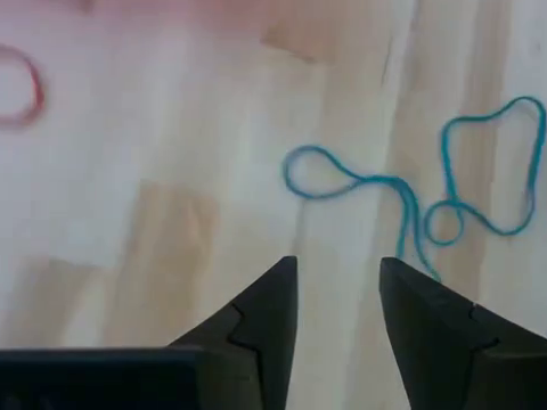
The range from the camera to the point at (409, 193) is 21.9 cm.
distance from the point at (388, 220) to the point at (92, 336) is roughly 17.0 cm
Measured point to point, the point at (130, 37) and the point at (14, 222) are 11.0 cm apart.
